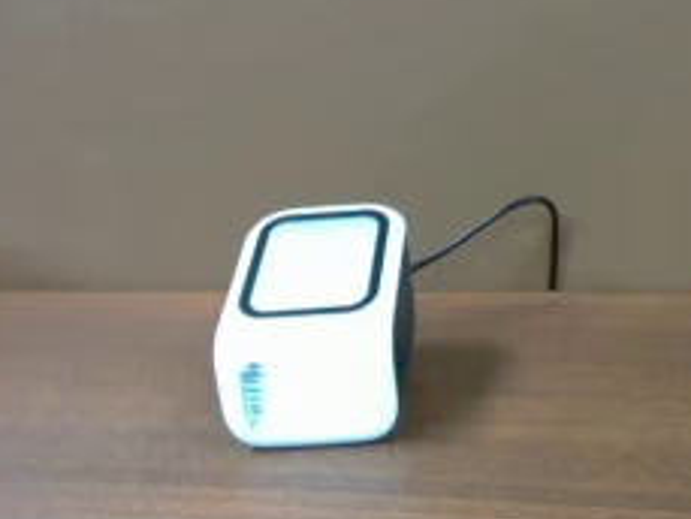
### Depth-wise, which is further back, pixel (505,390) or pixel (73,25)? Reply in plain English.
That would be pixel (73,25).

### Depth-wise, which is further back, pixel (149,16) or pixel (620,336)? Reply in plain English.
That would be pixel (149,16).

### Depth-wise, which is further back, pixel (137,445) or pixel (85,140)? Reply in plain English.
That would be pixel (85,140).

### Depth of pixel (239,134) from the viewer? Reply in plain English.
Pixel (239,134) sits about 68.2 cm away.

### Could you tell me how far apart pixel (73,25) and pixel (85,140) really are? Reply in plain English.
About 7.7 cm.

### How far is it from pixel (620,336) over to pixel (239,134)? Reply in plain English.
They're about 28.5 cm apart.

